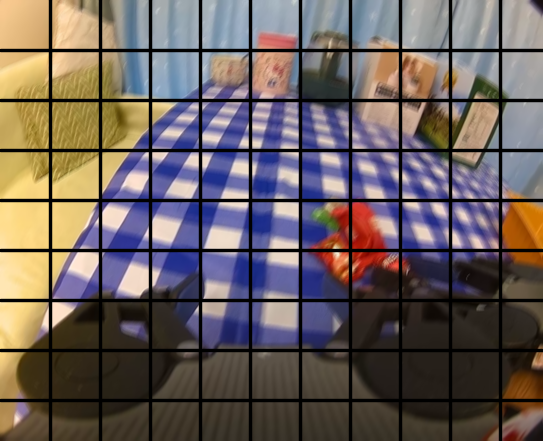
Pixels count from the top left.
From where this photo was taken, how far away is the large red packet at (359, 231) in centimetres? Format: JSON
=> {"value_cm": 21.4}
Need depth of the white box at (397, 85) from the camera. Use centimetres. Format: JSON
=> {"value_cm": 41.2}
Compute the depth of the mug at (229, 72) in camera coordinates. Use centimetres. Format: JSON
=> {"value_cm": 48.2}
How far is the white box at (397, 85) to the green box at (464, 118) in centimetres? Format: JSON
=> {"value_cm": 15.4}
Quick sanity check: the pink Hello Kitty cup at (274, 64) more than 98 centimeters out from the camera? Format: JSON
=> {"value": false}
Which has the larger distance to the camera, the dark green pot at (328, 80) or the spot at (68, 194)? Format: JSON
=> {"value": "spot at (68, 194)"}
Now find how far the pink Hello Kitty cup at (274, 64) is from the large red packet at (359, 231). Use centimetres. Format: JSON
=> {"value_cm": 41.3}
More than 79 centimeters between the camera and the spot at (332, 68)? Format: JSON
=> {"value": false}
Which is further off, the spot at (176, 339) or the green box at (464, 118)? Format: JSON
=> {"value": "green box at (464, 118)"}
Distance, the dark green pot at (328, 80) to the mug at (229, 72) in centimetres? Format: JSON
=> {"value_cm": 21.3}
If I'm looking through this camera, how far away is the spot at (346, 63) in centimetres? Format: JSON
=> {"value_cm": 45.7}
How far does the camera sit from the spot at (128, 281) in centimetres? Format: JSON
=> {"value_cm": 16.9}
